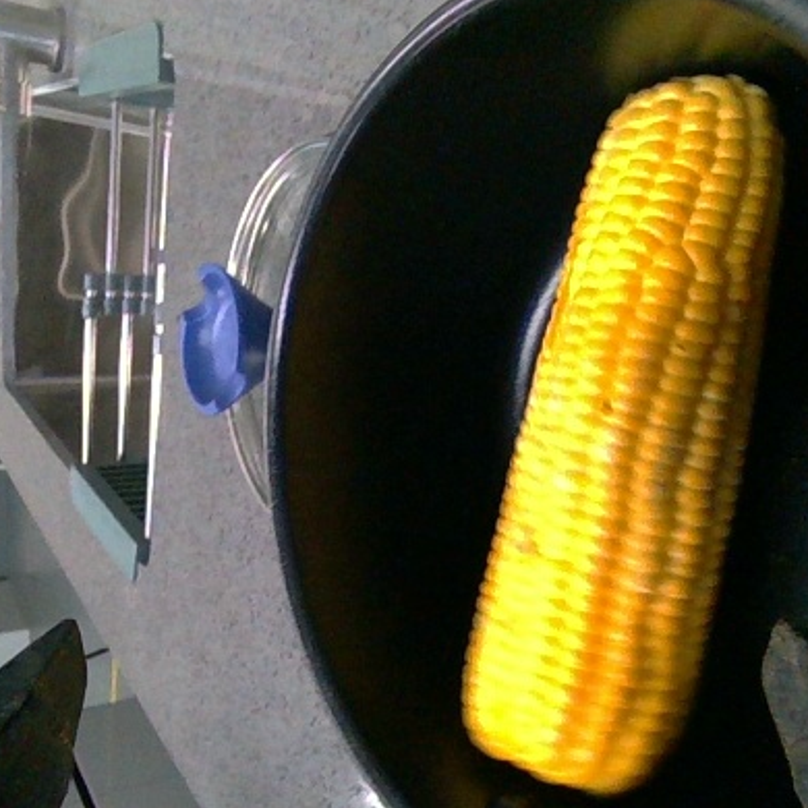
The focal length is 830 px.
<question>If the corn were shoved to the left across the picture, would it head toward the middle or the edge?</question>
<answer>the middle</answer>
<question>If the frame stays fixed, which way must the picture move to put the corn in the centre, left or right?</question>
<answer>left</answer>
